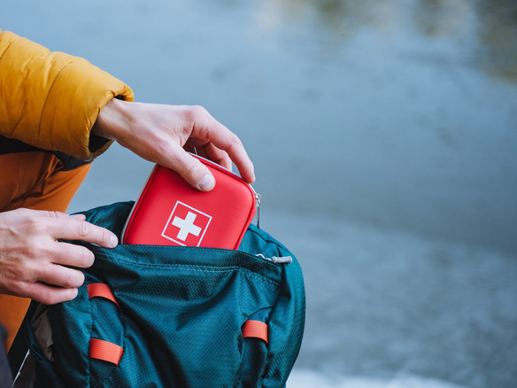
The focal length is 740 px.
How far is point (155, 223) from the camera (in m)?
0.760
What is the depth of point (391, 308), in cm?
108.7
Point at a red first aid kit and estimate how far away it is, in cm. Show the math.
Pixel: (192, 210)
Edges: (128, 217), (258, 203)
Size in the image = sqrt((258 - 128)^2 + (217 - 203)^2) = 131 px
True size: about 13.5 cm
Depth = focal length * true size / size in the image = 740 * 13.5 / 131 = 76.3 cm
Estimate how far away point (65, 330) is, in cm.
70.0
